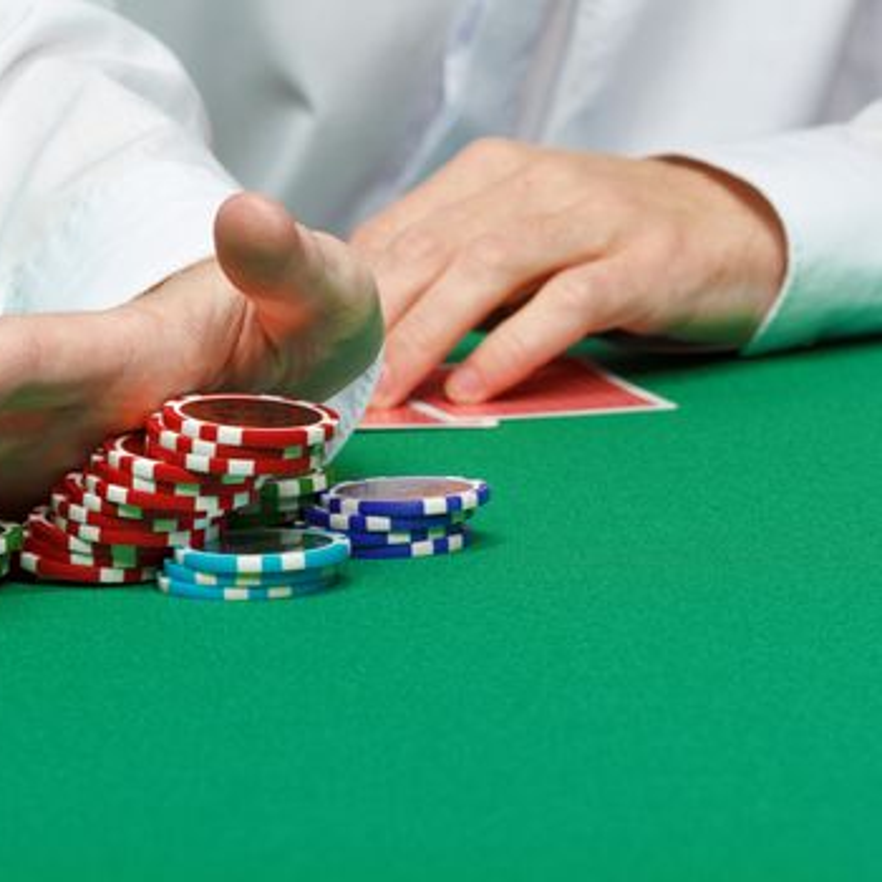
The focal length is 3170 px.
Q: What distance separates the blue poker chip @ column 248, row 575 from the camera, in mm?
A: The blue poker chip @ column 248, row 575 appears at a camera distance of 671 millimetres.
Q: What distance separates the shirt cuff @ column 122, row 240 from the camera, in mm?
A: The shirt cuff @ column 122, row 240 appears at a camera distance of 828 millimetres.
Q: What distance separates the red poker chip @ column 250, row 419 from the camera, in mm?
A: The red poker chip @ column 250, row 419 appears at a camera distance of 713 millimetres.
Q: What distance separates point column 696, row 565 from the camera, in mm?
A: Point column 696, row 565 appears at a camera distance of 693 millimetres.
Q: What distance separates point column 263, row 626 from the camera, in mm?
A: Point column 263, row 626 appears at a camera distance of 654 millimetres.
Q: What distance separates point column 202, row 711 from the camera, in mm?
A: Point column 202, row 711 appears at a camera distance of 602 millimetres.
